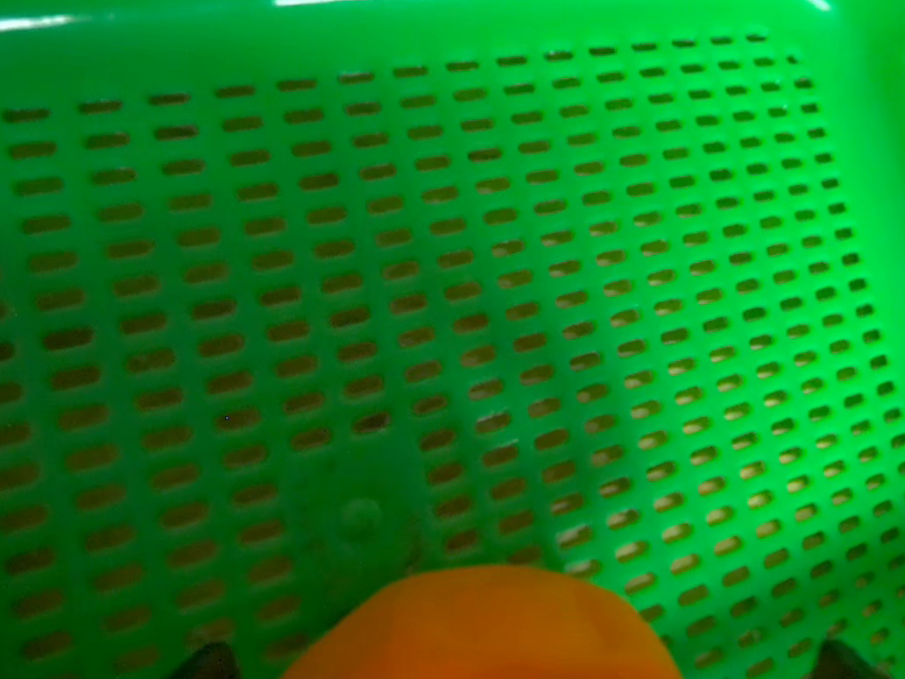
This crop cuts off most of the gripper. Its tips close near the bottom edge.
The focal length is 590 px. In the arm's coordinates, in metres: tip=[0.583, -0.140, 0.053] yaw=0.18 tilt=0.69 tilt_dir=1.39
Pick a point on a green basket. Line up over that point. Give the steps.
Green basket: at (302, 31)
Going straight down, the gripper lands at: (514, 677)
Error right in the picture ~ -0.039 m
Error up in the picture ~ 0.111 m
Picture right, in the arm's axes = (cos(yaw), sin(yaw)) = (cos(0.18), sin(0.18)) = (0.984, 0.179)
Picture up, in the arm's axes = (-sin(yaw), cos(yaw)) = (-0.179, 0.984)
Move = error right * picture right + error up * picture up = -0.039 * (0.984, 0.179) + 0.111 * (-0.179, 0.984) = (-0.058, 0.102) m
New position = tip + move = (0.583, -0.140) + (-0.058, 0.102) = (0.525, -0.038) m
Length of the move = sqrt((-0.058)**2 + 0.102**2) = 0.117 m
Lined up already (within 0.02 m)? 0.117 >= 0.02, so no
